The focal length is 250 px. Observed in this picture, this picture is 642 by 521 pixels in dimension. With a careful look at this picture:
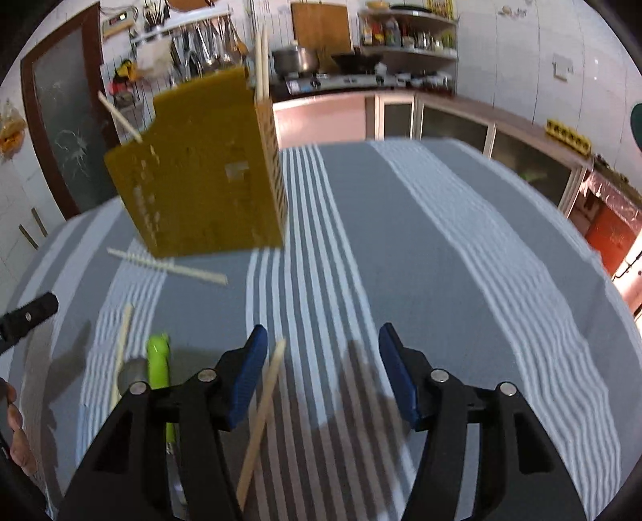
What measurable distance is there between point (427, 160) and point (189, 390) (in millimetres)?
387

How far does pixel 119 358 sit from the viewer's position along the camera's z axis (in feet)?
0.463

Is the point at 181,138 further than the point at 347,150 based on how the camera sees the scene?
No

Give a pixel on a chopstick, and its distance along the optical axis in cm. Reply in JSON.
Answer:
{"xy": [263, 413], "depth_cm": 12.3}

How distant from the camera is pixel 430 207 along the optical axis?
24.5cm

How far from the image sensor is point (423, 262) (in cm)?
19.2

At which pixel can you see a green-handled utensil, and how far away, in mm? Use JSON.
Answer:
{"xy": [159, 361], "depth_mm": 134}

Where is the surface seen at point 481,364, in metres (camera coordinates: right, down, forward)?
(0.104, 0.066, 0.126)

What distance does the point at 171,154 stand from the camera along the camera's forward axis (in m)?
0.151

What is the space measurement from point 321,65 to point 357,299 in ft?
5.315

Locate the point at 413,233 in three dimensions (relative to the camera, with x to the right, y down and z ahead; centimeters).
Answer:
(8.5, -2.8, 21.8)

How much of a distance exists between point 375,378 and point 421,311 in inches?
2.30

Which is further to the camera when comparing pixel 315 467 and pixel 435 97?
pixel 435 97

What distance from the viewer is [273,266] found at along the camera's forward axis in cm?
20.4

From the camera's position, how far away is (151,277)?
20.6cm

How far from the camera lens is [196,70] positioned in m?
0.925

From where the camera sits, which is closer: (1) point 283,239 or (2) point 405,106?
(1) point 283,239

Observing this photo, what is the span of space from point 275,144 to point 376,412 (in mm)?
229

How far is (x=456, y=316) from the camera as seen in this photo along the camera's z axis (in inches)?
6.08

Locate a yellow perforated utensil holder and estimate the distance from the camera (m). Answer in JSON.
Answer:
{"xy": [201, 168], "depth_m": 0.164}
